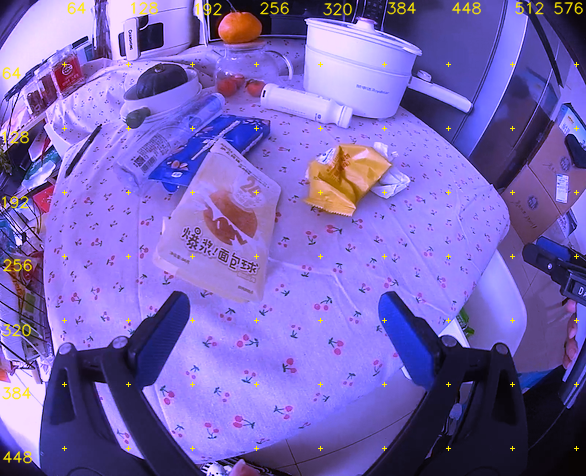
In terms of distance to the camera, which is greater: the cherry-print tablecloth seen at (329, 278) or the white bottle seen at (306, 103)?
The white bottle
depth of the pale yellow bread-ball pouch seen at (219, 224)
~181 mm
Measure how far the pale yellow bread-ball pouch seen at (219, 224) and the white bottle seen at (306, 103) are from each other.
~277 mm
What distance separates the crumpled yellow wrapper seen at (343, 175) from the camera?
~244 mm
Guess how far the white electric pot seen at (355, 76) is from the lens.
~304 mm
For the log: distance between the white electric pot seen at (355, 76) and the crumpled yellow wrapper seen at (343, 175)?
~216 mm
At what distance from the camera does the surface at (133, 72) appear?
~350 mm
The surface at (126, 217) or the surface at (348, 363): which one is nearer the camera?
The surface at (348, 363)
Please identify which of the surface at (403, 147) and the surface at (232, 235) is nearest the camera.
The surface at (232, 235)
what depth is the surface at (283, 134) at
~341 mm
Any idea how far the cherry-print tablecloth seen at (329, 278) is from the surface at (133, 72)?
~606 mm
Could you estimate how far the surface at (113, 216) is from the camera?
~230 mm
